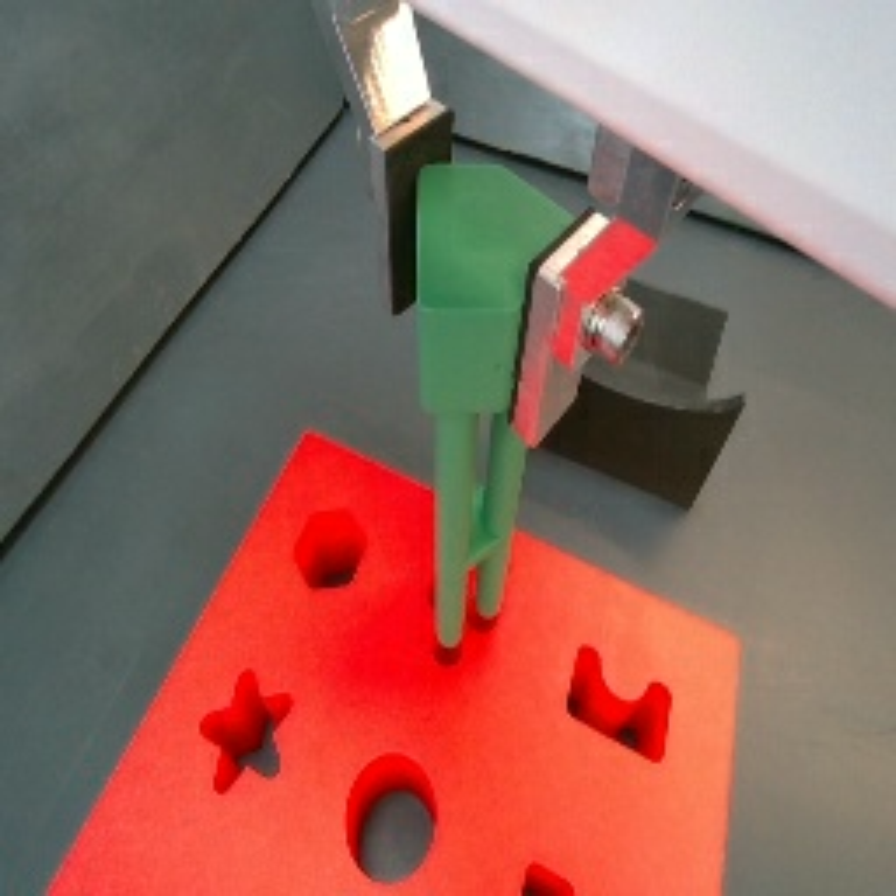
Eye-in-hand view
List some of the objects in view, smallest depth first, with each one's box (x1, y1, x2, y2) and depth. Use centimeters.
red shape sorting board: [52, 434, 738, 896]; 22.3 cm
black curved plastic part: [542, 280, 746, 508]; 30.5 cm

